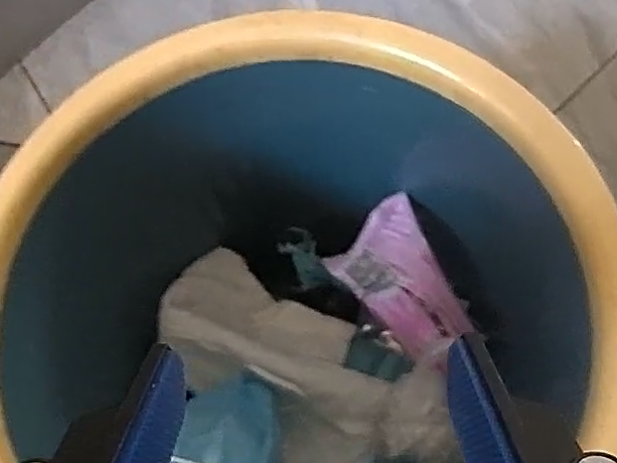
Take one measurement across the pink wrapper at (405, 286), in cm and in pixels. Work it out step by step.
Real span ≈ 4.7 cm
Endpoints: (371, 318), (437, 258)
Span in pixels = √((437 - 371)² + (318 - 258)²) = 89 px
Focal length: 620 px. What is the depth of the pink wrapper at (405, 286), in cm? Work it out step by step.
Depth = focal length · real span / span in pixels = 620 · 4.7 / 89 = 32.7 cm
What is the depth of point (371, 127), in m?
0.282
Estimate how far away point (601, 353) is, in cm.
19.1
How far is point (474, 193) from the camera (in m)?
0.268
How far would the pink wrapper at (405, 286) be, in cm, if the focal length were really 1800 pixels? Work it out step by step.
Depth = focal length · real span / span in pixels = 1800 · 4.7 / 89 = 95.1 cm
